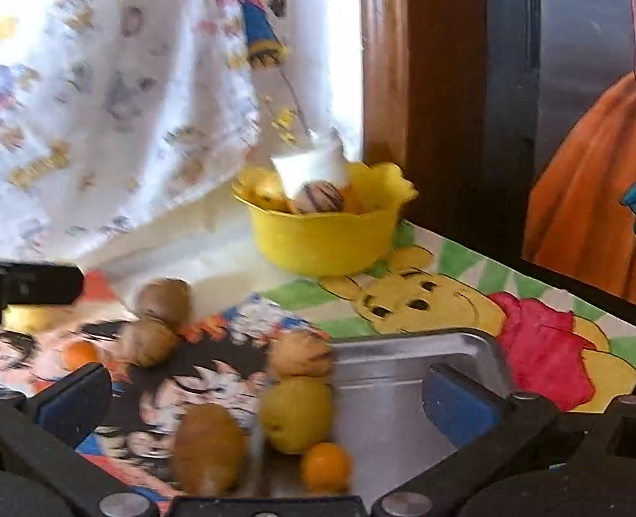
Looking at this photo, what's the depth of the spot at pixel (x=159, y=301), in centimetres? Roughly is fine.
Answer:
~45 cm
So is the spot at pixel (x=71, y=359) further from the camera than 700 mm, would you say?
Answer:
No
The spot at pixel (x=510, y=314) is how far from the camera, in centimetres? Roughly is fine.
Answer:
~49 cm
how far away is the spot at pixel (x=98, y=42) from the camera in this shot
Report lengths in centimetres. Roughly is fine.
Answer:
~41 cm
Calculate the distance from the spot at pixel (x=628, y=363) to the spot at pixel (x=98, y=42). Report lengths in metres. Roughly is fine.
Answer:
~0.62 m
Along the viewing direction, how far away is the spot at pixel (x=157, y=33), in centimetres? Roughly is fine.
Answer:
~48 cm
